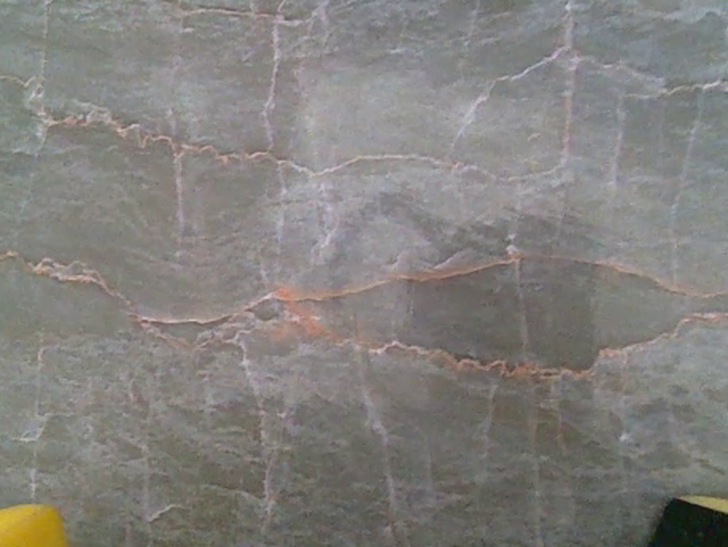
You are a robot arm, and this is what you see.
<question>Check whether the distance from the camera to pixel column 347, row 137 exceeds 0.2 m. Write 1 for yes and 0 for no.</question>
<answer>0</answer>
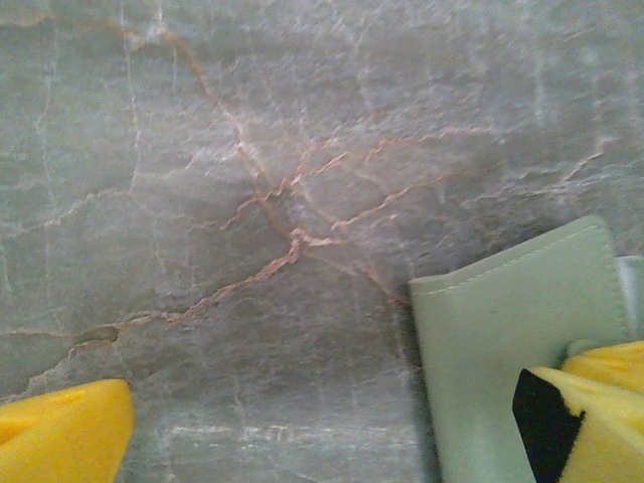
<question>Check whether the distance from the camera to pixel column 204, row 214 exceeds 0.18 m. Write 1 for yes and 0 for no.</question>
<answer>0</answer>
